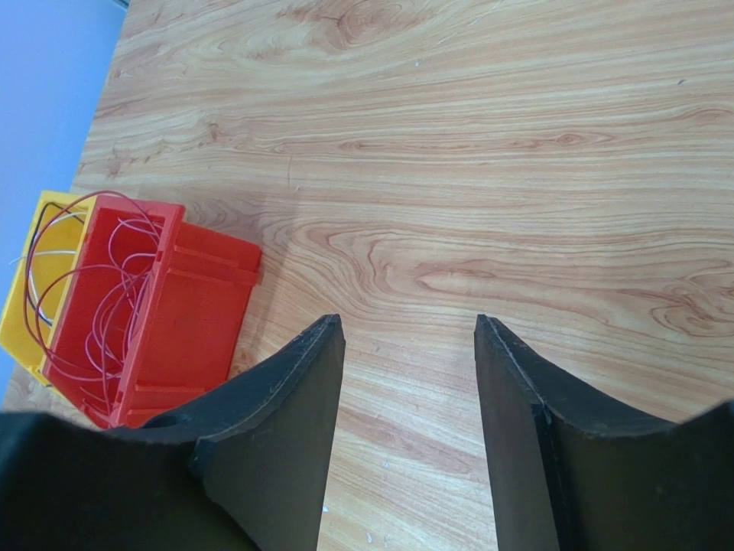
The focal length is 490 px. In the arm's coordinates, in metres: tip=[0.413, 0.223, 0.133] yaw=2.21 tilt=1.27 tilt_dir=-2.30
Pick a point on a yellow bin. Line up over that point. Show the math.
Yellow bin: at (59, 246)
Where the gripper would land: (536, 372)
Error right in the image ≈ -0.420 m
Error up in the image ≈ 0.140 m
Image right, in the arm's axes = (cos(yaw), sin(yaw)) = (cos(2.21), sin(2.21)) = (-0.597, 0.803)
Image up, in the arm's axes = (-sin(yaw), cos(yaw)) = (-0.803, -0.597)
Move = error right · image right + error up · image up = -0.420 · (-0.597, 0.803) + 0.140 · (-0.803, -0.597) = (0.138, -0.421) m
Target = tip + move = (0.413, 0.223) + (0.138, -0.421) = (0.551, -0.198) m
Length of the move = √(0.138² + (-0.421)²) = 0.443 m
Lined up before the move (within 0.02 m)? 0.443 ≥ 0.02, so no
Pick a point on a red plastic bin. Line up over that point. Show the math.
Red plastic bin: at (181, 341)
Where the gripper would land: (536, 372)
Error right in the image ≈ -0.214 m
Error up in the image ≈ 0.029 m
Image right, in the arm's axes = (cos(yaw), sin(yaw)) = (cos(2.21), sin(2.21)) = (-0.597, 0.803)
Image up, in the arm's axes = (-sin(yaw), cos(yaw)) = (-0.803, -0.597)
Move = error right · image right + error up · image up = -0.214 · (-0.597, 0.803) + 0.029 · (-0.803, -0.597) = (0.104, -0.189) m
Target = tip + move = (0.413, 0.223) + (0.104, -0.189) = (0.517, 0.034) m
Length of the move = √(0.104² + (-0.189)²) = 0.216 m
Lined up before the move (within 0.02 m)? 0.216 ≥ 0.02, so no
